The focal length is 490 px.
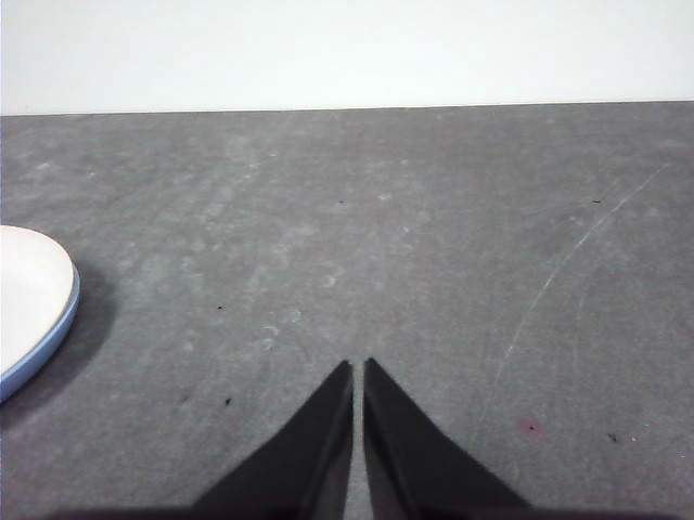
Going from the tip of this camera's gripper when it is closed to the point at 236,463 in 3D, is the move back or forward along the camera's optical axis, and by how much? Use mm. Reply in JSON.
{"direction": "forward", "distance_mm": 110}

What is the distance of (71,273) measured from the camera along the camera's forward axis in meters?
0.32

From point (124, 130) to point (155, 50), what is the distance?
0.394ft

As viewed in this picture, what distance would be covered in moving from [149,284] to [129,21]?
0.48 metres

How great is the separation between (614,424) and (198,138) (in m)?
0.57

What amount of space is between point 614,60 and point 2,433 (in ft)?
2.38

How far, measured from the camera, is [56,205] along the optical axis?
48.9 cm

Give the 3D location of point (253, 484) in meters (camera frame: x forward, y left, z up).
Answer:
(0.071, 0.015, -0.033)

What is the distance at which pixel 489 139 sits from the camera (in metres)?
0.58

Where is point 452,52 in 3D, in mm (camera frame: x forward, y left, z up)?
(645, -127, 271)

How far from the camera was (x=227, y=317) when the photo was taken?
0.32m

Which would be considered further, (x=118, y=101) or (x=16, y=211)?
(x=118, y=101)

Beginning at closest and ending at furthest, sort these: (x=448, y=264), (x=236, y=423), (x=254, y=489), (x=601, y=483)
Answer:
(x=254, y=489)
(x=601, y=483)
(x=236, y=423)
(x=448, y=264)

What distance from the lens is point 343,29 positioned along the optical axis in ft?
2.11

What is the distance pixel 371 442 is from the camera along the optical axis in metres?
0.10

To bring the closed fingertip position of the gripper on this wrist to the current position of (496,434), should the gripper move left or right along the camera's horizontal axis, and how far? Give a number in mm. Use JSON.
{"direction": "right", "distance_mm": 68}

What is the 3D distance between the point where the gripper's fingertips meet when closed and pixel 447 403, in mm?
152

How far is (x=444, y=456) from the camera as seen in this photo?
78 millimetres

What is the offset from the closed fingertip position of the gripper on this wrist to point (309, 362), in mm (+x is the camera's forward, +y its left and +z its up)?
(164, 28, -32)

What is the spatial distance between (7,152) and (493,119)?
2.061ft

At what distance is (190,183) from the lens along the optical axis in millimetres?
517

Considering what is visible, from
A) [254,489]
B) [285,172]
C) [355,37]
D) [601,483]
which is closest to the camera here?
[254,489]

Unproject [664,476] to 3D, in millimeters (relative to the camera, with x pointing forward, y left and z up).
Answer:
(220, -139, -98)

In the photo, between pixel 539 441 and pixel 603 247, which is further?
pixel 603 247

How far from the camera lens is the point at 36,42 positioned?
68.9 centimetres

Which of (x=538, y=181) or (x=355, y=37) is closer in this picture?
(x=538, y=181)

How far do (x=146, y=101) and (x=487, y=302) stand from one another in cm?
61.6
